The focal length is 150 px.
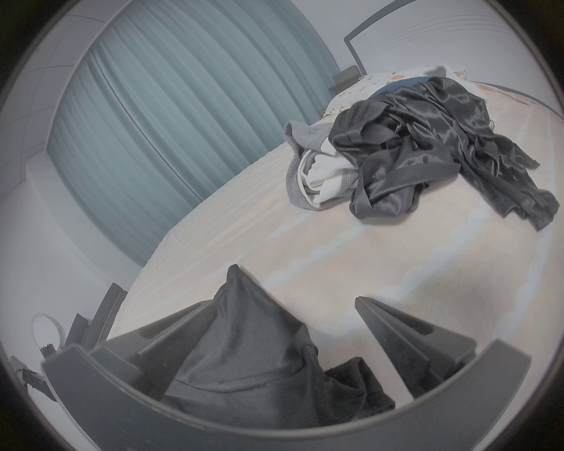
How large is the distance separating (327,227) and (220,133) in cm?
128.4

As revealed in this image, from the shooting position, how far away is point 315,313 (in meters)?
0.118

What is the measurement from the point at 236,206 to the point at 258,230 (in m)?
0.220

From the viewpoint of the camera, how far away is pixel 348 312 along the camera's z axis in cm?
10.4

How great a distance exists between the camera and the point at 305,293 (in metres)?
0.137

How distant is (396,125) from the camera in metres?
0.133

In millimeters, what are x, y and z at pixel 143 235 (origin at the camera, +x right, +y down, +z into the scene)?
(-1712, 122, 1469)

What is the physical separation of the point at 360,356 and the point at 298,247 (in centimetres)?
13.0

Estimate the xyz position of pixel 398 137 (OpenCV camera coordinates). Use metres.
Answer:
(0.134, -0.101, 0.132)

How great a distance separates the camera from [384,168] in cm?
12.8

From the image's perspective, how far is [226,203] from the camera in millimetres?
563

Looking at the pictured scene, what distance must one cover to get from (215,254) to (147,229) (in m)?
1.842

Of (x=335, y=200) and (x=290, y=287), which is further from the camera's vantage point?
(x=335, y=200)

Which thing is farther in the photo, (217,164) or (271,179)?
(217,164)

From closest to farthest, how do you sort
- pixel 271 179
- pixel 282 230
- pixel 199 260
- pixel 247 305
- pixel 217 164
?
pixel 247 305 → pixel 282 230 → pixel 199 260 → pixel 271 179 → pixel 217 164

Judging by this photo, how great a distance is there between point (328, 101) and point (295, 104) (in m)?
0.326

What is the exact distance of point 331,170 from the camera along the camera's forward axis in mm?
170

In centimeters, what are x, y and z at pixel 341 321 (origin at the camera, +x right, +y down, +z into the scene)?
(4.6, 7.5, 10.2)

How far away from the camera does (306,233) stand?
7.77 inches

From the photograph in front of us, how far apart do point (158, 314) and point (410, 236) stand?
47.3 centimetres

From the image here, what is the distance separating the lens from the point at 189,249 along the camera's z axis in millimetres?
439

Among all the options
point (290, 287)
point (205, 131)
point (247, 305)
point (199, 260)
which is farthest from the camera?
point (205, 131)
